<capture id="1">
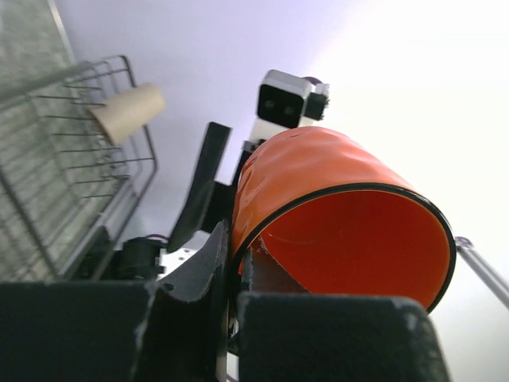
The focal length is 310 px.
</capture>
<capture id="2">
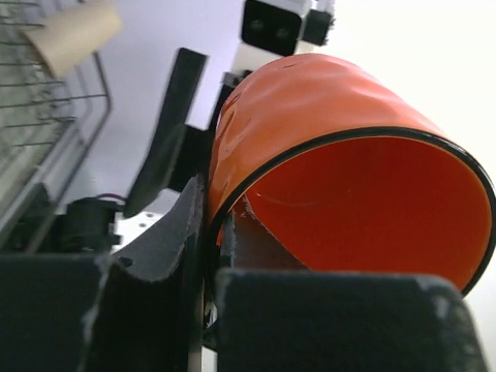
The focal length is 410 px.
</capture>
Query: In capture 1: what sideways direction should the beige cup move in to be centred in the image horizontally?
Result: Right
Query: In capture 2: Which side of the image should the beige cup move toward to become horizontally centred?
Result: Right
